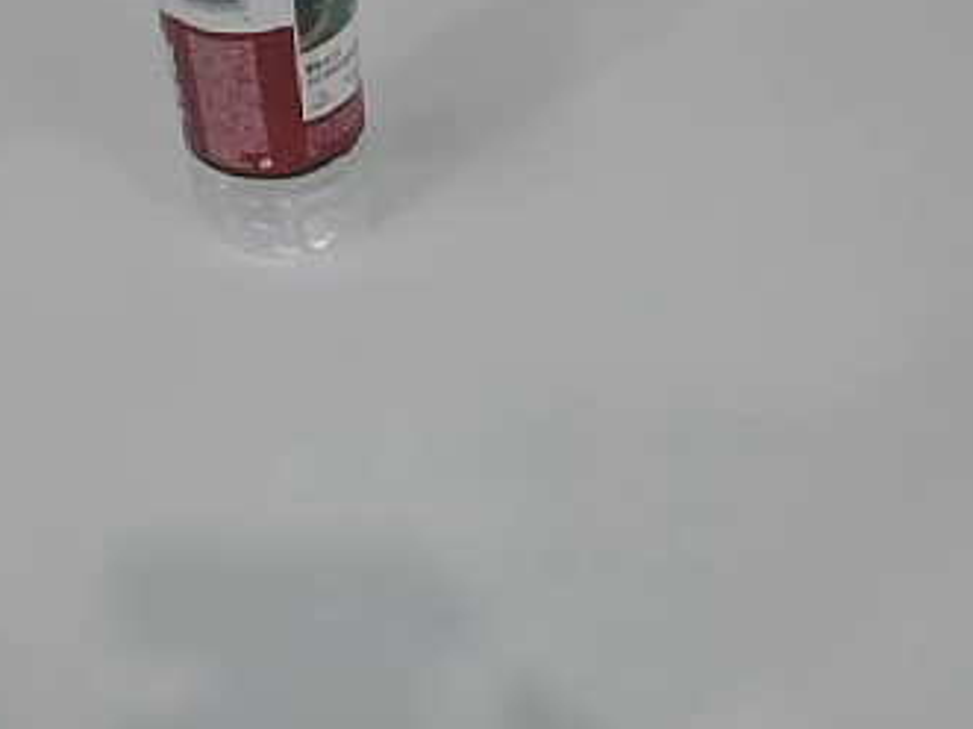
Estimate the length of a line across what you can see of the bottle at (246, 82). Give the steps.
Real span ≈ 5.7 cm
Edge pixels: (181, 89), (359, 70)
Span in pixels = √((359 - 181)² + (89 - 70)²) = 179 px
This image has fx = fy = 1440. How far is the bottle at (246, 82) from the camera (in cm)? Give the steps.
Depth = focal length × real span / span in pixels = 1440 × 5.7 / 179 = 45.9 cm
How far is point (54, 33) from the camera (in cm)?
59.2
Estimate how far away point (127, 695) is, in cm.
39.5
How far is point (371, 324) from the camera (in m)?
0.489
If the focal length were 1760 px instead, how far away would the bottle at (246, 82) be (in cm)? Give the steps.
Depth = focal length × real span / span in pixels = 1760 × 5.7 / 179 = 56.0 cm
